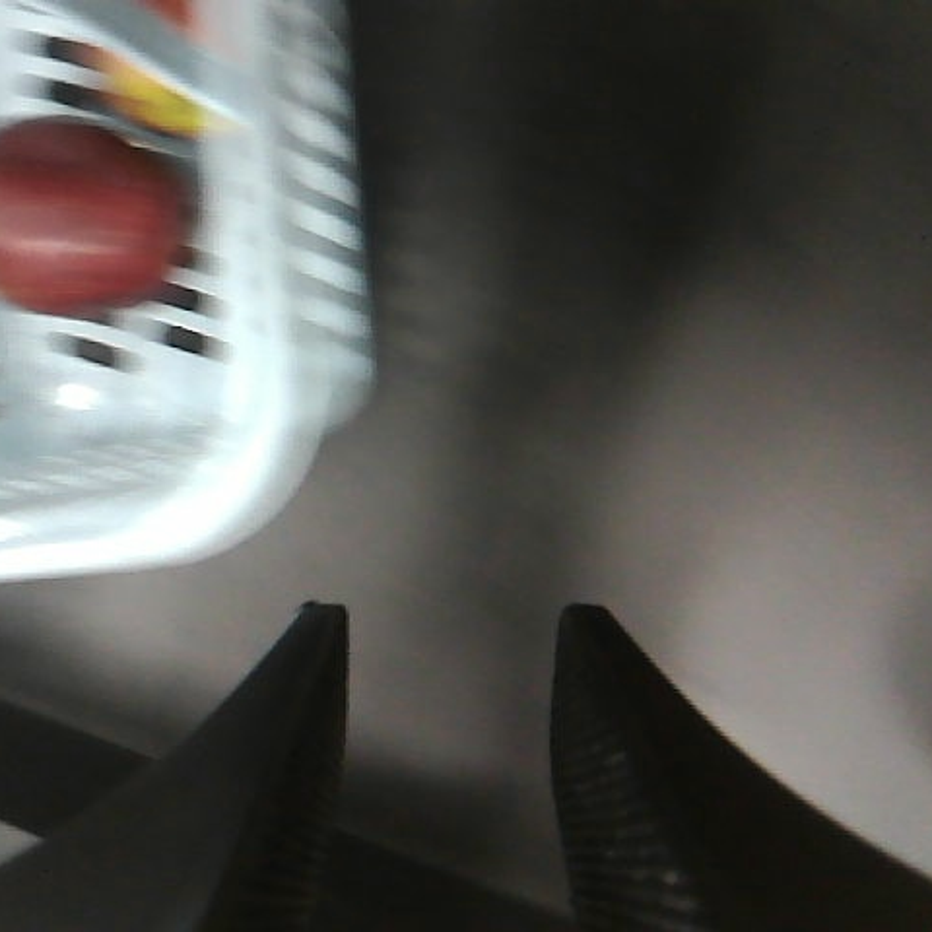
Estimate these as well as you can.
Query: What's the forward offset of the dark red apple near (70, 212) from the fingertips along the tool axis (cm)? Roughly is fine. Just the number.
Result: 25
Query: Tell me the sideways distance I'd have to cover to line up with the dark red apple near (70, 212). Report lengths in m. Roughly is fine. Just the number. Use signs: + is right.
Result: -0.13
